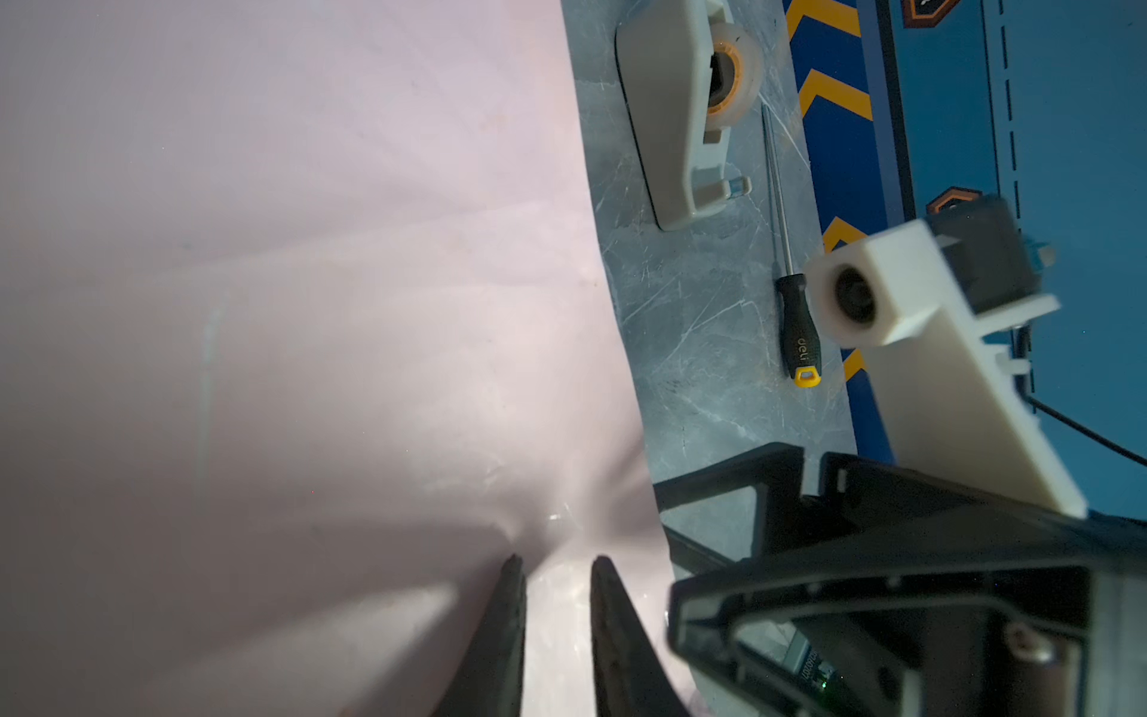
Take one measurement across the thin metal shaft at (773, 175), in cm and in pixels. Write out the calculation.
Actual size: about 15.3 cm
Edge pixels: (763, 104), (789, 274)
Size in pixels = sqrt((789 - 763)^2 + (274 - 104)^2) = 172 px
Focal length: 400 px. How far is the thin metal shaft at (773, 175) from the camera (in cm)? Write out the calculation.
Distance from the camera = focal length * actual size / size in pixels = 400 * 15.3 / 172 = 35.6 cm
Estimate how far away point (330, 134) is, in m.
0.066
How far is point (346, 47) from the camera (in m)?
0.068
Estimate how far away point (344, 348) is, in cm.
6.9
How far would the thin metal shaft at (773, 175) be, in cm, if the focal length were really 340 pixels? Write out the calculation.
Distance from the camera = focal length * actual size / size in pixels = 340 * 15.3 / 172 = 30.2 cm
